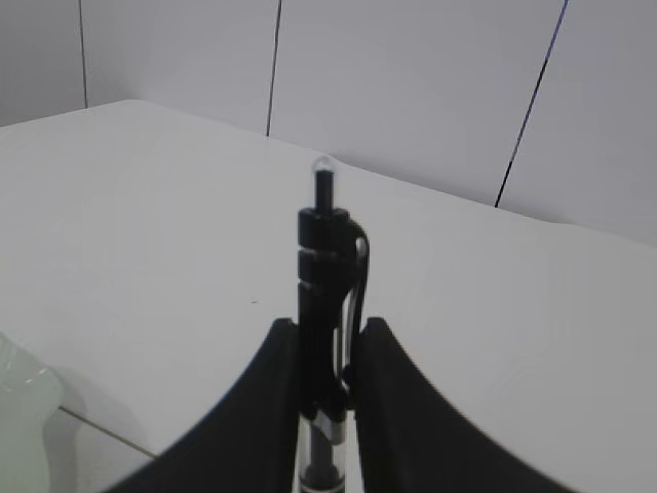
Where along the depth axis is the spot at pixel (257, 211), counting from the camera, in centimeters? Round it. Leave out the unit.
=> 62
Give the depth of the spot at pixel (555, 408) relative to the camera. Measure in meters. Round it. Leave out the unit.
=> 0.40
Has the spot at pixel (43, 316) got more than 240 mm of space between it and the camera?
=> yes
